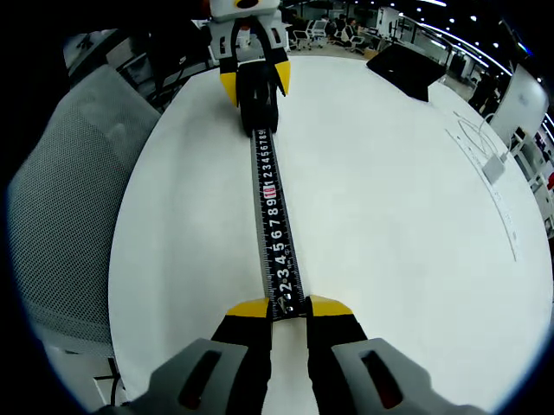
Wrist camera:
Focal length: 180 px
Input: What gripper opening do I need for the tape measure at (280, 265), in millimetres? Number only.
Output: 25
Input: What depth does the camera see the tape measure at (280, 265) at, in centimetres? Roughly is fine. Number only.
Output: 13
